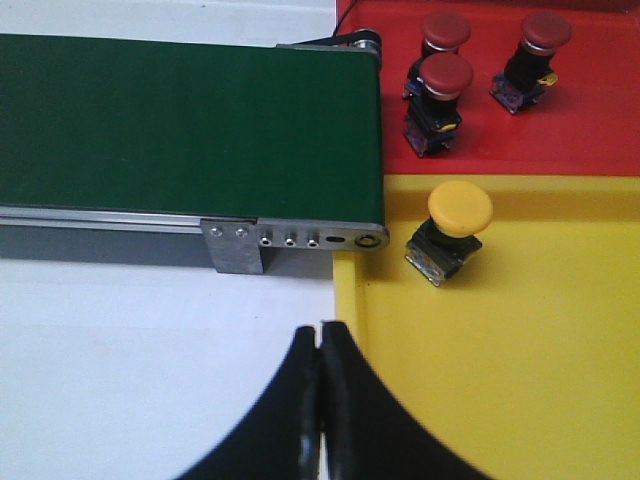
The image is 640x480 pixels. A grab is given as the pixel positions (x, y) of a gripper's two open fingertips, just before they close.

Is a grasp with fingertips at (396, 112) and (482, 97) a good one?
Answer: Yes

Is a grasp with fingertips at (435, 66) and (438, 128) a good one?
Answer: No

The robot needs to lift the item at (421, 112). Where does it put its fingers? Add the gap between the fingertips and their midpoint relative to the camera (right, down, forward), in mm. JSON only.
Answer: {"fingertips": [[399, 92], [477, 111]], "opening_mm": 60, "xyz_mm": [91, -96, 374]}

